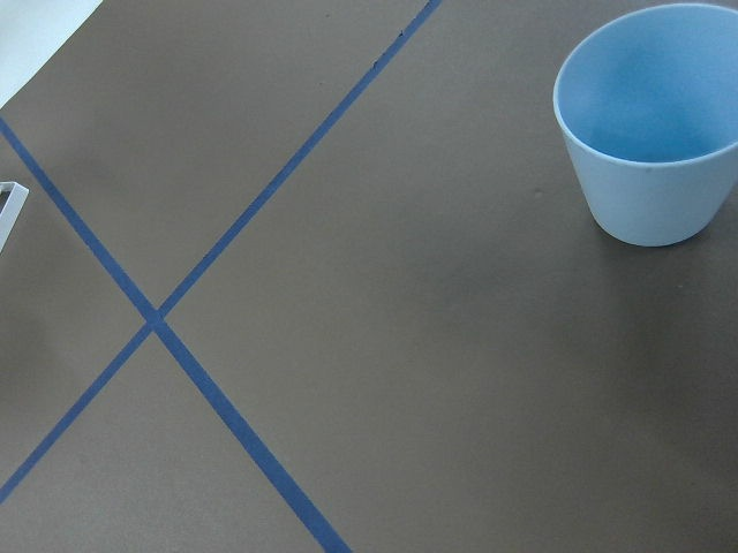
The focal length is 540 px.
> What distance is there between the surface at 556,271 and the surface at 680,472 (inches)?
4.1
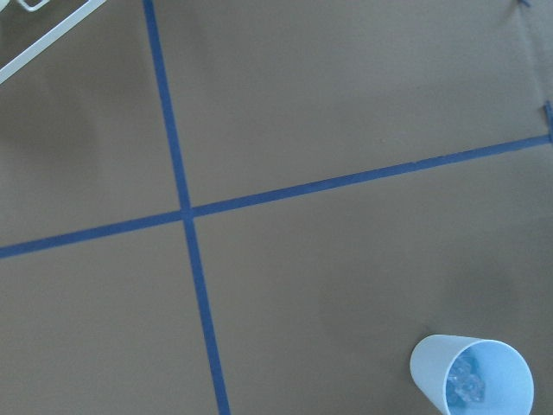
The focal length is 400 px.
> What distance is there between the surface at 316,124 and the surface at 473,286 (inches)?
9.2
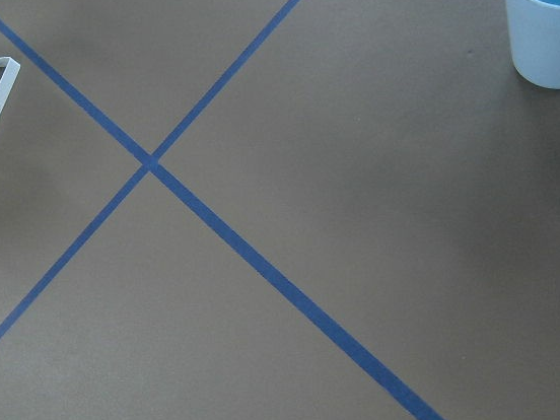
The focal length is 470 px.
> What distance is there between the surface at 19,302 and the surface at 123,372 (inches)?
4.9
